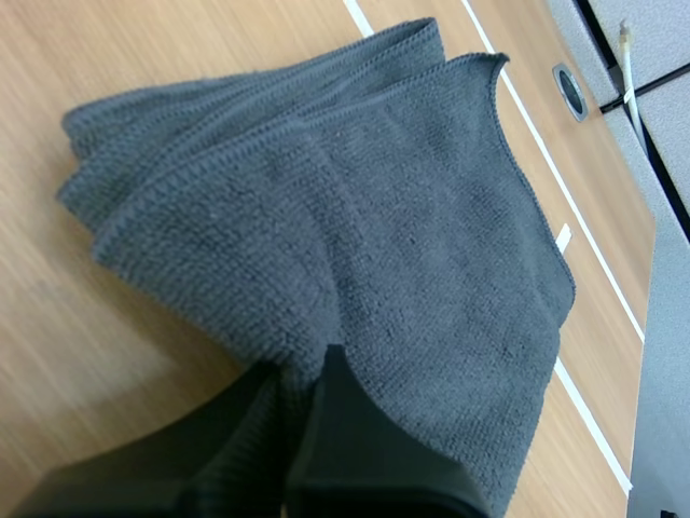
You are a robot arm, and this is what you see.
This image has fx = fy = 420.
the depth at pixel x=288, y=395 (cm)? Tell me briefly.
The distance from the camera to pixel x=288, y=395 is 10.1 centimetres.
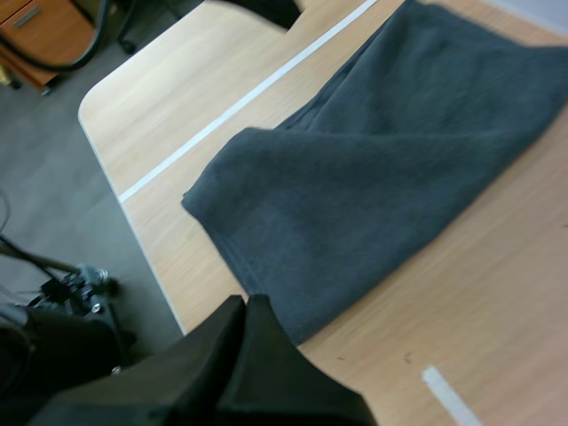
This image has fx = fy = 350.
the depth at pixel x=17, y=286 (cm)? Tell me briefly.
The distance from the camera to pixel x=17, y=286 is 134.1 centimetres.
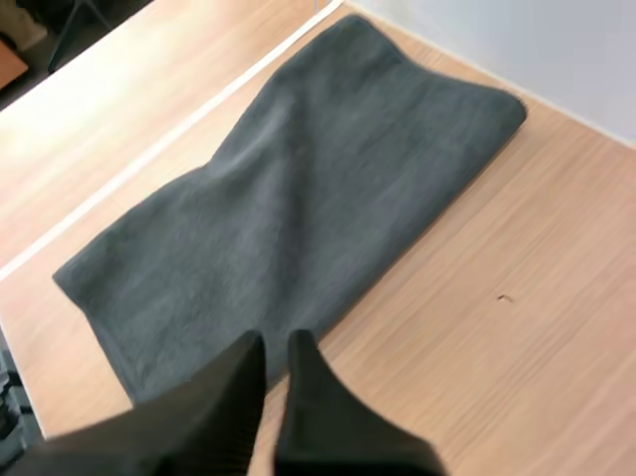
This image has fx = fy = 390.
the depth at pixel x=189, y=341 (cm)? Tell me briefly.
The distance from the camera to pixel x=189, y=341 is 26.1 centimetres.
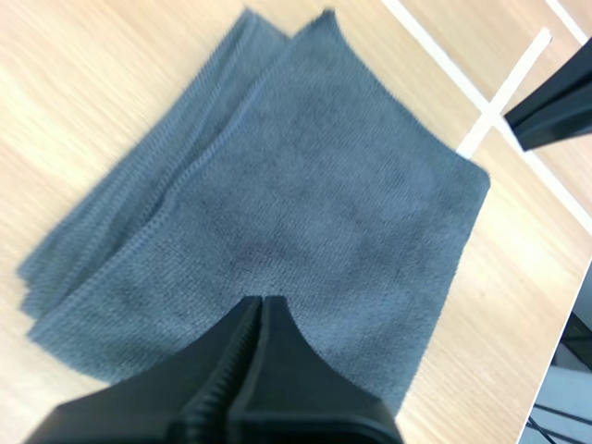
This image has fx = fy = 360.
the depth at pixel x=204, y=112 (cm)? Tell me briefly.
The distance from the camera to pixel x=204, y=112 is 19.3 centimetres.
